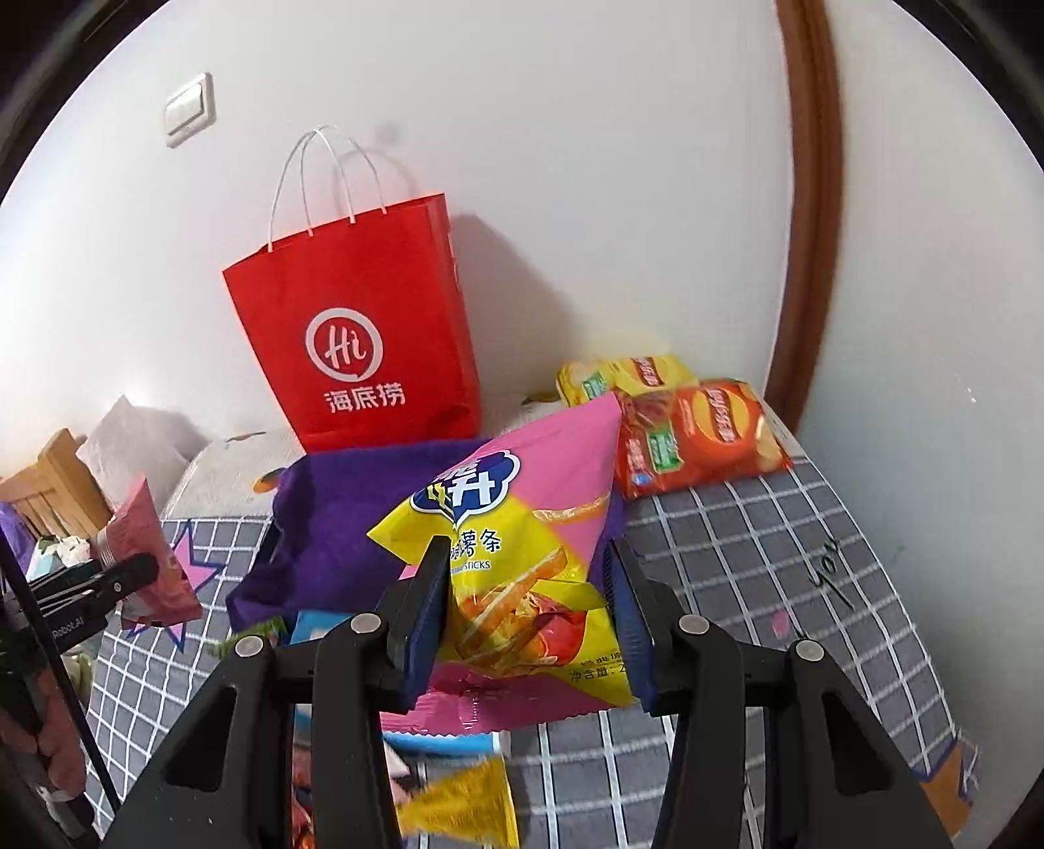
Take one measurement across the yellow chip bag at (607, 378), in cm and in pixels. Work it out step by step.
True span: about 16.3 cm
Opposite edges: (556, 387), (685, 365)
Span in the image = sqrt((685 - 556)^2 + (387 - 365)^2) = 131 px
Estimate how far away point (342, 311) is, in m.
0.34
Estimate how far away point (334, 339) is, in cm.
35.3
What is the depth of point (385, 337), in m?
0.36
